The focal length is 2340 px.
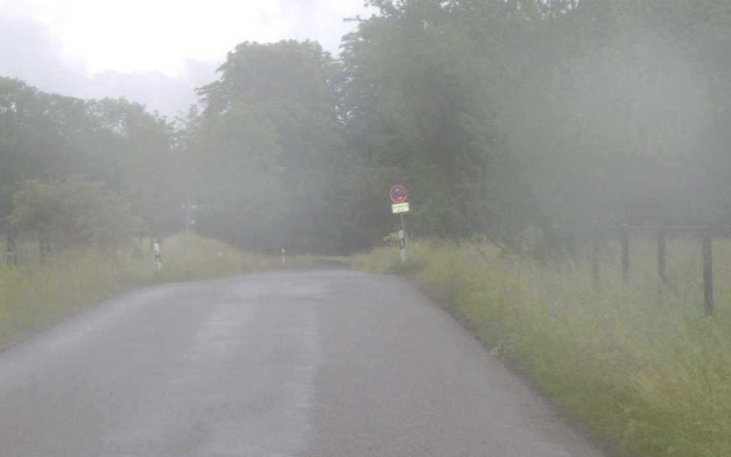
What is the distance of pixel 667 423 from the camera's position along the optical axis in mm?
14592

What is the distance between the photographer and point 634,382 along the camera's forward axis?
592 inches

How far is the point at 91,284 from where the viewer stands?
35881 millimetres

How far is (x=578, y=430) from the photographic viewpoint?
51.9 feet

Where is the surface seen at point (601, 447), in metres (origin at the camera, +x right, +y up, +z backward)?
(1.51, -1.38, -14.96)

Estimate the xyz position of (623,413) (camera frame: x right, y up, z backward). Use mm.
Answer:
(1857, -1319, -16842)

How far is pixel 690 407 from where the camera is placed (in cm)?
1286

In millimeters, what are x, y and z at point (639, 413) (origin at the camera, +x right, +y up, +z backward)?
(1955, -1311, -16710)

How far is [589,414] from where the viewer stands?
17445mm

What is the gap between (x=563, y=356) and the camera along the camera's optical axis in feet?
69.4

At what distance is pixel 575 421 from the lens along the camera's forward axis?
16445mm

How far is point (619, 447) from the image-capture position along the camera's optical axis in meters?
15.5
